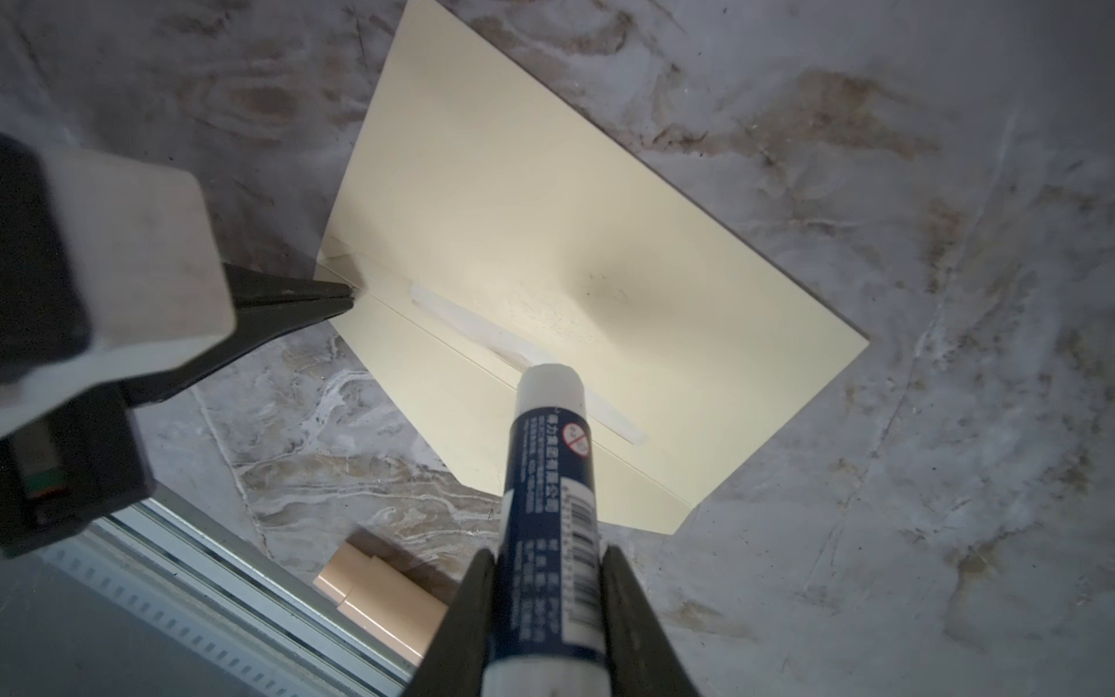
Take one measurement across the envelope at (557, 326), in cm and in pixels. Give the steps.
Real size ≈ 22.2 cm
Edges: (348, 163), (738, 467)
Apparent size = √((738 − 348)² + (467 − 163)²) = 494 px
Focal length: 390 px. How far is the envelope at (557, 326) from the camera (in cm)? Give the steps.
Depth = focal length × real size / apparent size = 390 × 22.2 / 494 = 17.5 cm
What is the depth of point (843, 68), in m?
0.133
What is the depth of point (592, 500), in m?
0.099
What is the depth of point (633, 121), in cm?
14.5
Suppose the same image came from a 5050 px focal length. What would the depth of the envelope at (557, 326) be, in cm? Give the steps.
Depth = focal length × real size / apparent size = 5050 × 22.2 / 494 = 226.9 cm
